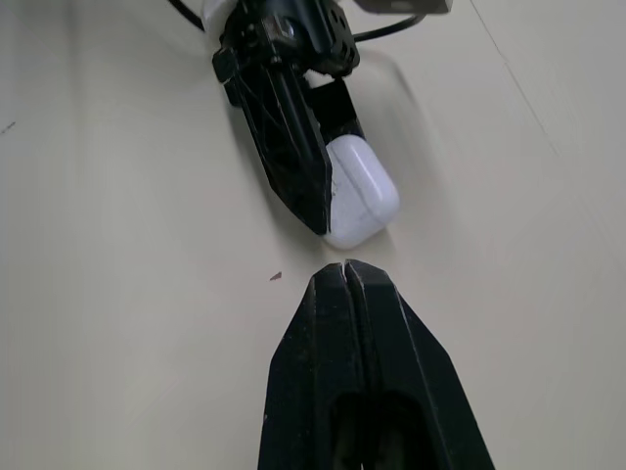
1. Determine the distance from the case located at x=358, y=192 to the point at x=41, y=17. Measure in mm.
~202 mm
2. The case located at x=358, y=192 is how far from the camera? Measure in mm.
~184 mm
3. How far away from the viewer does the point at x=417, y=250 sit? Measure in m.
~0.211 m
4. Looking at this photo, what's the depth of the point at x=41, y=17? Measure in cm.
~21.0 cm
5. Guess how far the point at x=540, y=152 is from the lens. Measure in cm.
~27.7 cm
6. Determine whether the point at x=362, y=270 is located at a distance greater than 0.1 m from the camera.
no
